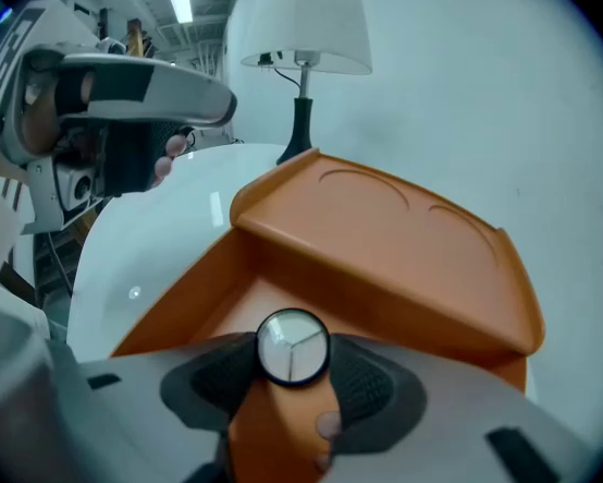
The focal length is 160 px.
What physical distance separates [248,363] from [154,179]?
148 millimetres

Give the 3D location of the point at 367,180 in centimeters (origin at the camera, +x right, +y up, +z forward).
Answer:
(6.6, 6.1, 15.4)

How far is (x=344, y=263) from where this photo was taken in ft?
0.274

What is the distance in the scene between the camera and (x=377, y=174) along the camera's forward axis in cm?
16.3

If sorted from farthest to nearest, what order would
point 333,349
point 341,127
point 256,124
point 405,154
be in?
1. point 256,124
2. point 341,127
3. point 405,154
4. point 333,349

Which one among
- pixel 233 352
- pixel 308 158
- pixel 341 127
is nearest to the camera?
pixel 233 352

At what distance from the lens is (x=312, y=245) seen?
89mm

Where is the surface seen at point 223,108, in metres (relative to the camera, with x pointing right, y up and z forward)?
(-0.044, 0.077, 0.075)

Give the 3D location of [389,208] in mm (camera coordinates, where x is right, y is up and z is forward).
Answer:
(70, 27, 123)

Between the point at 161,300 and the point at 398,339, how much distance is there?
165 millimetres

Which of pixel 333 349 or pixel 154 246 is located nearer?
pixel 333 349

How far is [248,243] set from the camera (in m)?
0.117

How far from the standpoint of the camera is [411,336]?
0.099 meters

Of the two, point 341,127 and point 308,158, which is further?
point 341,127

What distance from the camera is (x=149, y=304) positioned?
11.6 centimetres

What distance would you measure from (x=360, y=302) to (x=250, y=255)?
8.9 cm

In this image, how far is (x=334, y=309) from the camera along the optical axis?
12.1 centimetres

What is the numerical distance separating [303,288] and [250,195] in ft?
0.269

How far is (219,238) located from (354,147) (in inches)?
15.84

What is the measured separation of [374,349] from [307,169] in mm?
151

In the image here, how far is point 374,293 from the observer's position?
0.085 metres

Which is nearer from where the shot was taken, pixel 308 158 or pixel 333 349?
pixel 333 349

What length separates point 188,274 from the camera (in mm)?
80
